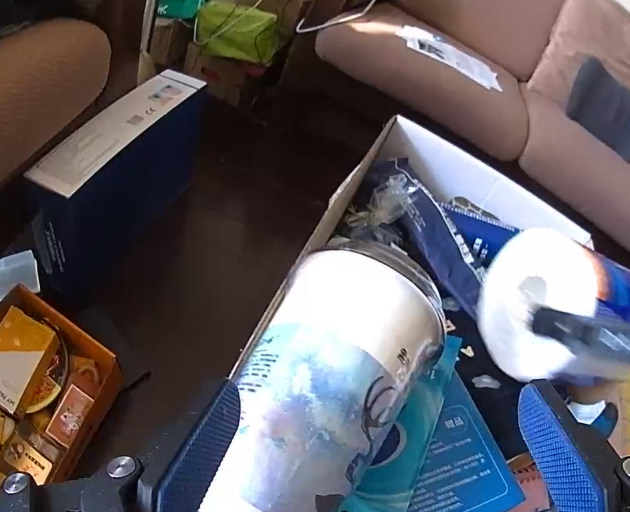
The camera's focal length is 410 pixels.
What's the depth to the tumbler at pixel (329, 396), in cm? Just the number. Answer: 13.4
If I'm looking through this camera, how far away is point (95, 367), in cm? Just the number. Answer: 56.2
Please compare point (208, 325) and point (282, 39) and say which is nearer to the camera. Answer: point (208, 325)
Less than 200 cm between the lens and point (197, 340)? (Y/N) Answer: Y
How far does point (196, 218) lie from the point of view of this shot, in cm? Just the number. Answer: 91.4
